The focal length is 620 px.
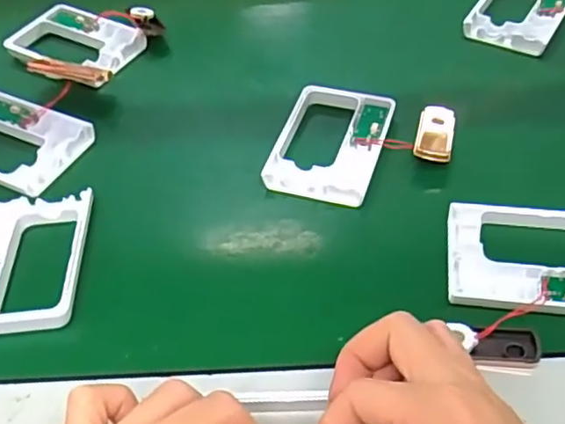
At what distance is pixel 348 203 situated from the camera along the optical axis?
38.8 centimetres

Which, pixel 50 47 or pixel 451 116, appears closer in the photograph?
pixel 451 116

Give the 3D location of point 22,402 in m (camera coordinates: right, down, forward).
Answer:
(-0.127, 0.093, 0.311)

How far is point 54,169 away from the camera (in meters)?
0.42

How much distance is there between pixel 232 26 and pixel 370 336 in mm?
349

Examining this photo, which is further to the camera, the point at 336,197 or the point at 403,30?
the point at 403,30

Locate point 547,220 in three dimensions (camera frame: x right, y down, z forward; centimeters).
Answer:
(15.3, 0.5, 35.2)

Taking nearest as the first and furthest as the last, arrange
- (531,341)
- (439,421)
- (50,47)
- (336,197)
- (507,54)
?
1. (439,421)
2. (531,341)
3. (336,197)
4. (507,54)
5. (50,47)

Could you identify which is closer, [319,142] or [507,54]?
[319,142]

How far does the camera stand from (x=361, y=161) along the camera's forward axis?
0.40 meters

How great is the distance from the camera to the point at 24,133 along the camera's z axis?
442mm

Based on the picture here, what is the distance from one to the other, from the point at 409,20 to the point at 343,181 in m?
0.20

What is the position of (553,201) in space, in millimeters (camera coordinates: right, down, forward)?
(187, -8, 421)

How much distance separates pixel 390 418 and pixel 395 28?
36.7 cm

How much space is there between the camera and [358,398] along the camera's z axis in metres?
0.25

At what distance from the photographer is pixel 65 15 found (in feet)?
1.77

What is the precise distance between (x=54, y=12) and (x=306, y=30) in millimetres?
214

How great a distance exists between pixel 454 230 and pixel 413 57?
19.2 cm

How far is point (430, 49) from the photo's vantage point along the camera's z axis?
501 mm

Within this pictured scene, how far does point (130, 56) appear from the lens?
51.0 cm

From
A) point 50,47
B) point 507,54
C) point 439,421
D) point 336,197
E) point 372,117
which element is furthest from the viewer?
point 50,47

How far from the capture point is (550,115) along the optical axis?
1.402 ft

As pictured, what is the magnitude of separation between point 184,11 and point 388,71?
19.3cm
